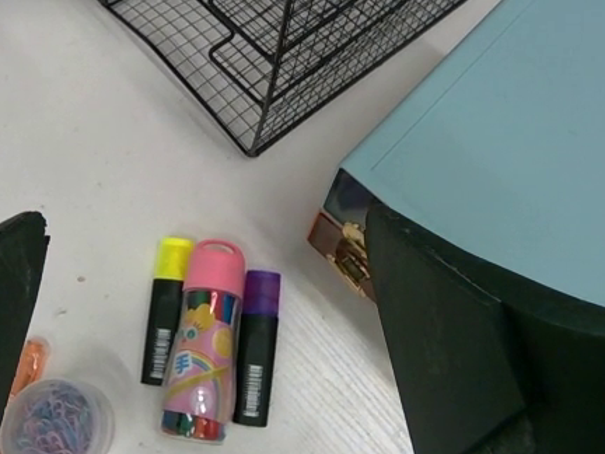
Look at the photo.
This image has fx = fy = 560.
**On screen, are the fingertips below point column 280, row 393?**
No.

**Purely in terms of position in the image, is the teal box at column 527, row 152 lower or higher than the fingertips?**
The teal box at column 527, row 152 is higher in the image.

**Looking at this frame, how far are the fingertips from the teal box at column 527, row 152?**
23.5 centimeters in a straight line.

